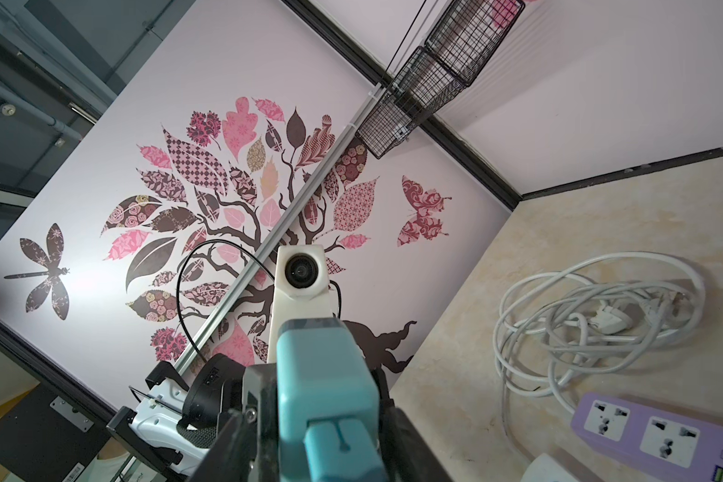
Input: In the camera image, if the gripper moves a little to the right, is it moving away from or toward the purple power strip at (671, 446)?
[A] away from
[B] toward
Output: B
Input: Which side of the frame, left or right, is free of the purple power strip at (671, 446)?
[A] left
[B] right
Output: A
